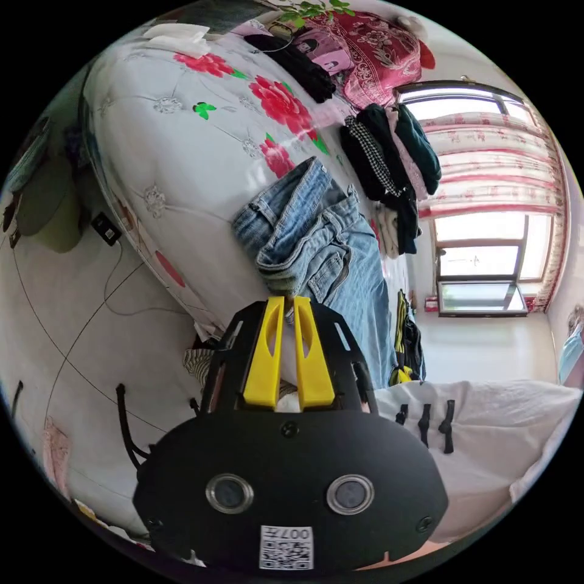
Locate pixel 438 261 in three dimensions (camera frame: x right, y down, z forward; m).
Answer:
(2.055, -0.494, 1.899)

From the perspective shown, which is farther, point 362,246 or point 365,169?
point 365,169

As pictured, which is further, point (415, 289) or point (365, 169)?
point (415, 289)

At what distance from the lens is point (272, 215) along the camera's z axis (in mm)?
156

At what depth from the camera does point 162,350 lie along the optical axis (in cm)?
64.5

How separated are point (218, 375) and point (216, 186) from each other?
16.2cm

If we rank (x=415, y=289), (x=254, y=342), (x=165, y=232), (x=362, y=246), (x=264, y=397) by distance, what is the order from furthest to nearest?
(x=415, y=289) → (x=362, y=246) → (x=165, y=232) → (x=254, y=342) → (x=264, y=397)

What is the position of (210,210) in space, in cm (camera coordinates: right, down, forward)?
(-7.9, -8.0, 13.6)

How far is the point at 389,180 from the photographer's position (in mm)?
448

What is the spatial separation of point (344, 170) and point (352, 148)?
0.120 meters

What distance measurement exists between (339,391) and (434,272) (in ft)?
8.842

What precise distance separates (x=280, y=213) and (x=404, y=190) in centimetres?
57.8

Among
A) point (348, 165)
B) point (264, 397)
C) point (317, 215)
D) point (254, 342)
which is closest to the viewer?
point (264, 397)

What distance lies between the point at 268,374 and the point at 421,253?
250.7 centimetres

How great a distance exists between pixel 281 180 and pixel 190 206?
0.373 feet

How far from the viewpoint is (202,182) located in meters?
0.125

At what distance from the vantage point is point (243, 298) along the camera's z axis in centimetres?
18.1

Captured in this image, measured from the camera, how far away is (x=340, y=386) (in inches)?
2.55

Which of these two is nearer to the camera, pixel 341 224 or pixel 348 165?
pixel 341 224

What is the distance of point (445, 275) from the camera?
6.595ft

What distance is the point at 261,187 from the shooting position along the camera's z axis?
0.174 m

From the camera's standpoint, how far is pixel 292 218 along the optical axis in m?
0.165

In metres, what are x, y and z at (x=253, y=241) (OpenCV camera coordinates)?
(-0.038, -0.049, 0.147)
